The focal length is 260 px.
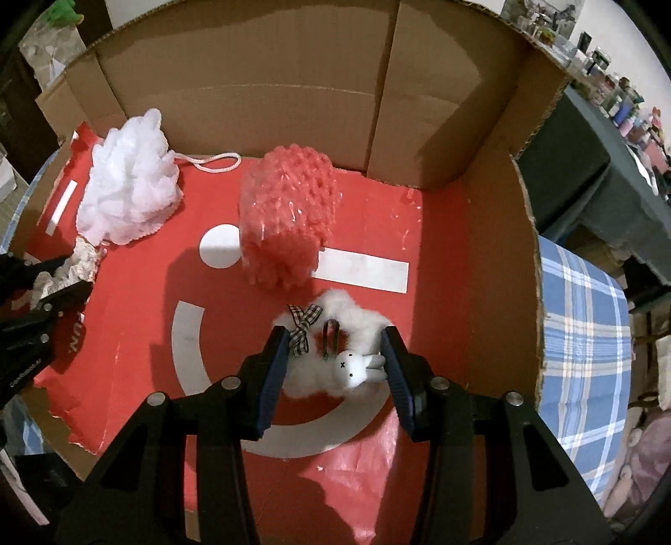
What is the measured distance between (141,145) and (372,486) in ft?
0.80

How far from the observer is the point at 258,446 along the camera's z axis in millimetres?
114

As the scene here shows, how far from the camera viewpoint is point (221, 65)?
0.11 meters

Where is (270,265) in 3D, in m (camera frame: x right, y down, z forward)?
(-0.032, -0.001, 0.129)

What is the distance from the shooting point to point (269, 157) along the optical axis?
0.12 meters

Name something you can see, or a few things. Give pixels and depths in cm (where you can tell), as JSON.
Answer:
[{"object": "white mesh pouf", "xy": [130, 193]}, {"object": "crochet scrunchie", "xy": [80, 260]}, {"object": "blue plaid cloth", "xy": [587, 336]}, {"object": "white fluffy scrunchie", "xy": [348, 302], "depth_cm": 13.7}, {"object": "cardboard box", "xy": [252, 63], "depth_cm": 10.8}, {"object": "red wrapped sponge", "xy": [289, 210], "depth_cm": 11.6}]

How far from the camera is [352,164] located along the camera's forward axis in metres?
0.17

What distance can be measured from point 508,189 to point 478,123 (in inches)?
1.84

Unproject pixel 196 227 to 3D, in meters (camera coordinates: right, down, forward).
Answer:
(-0.096, -0.028, 0.161)

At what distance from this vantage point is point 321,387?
0.12 m

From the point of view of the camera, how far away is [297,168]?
12.2 cm

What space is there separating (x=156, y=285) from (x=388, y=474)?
186mm

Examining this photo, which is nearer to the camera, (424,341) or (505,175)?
(505,175)

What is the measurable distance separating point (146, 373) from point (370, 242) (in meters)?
0.17

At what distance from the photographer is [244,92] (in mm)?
128

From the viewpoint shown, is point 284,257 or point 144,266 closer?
point 284,257

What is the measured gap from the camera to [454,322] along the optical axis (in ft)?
0.41

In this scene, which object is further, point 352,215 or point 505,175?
point 352,215
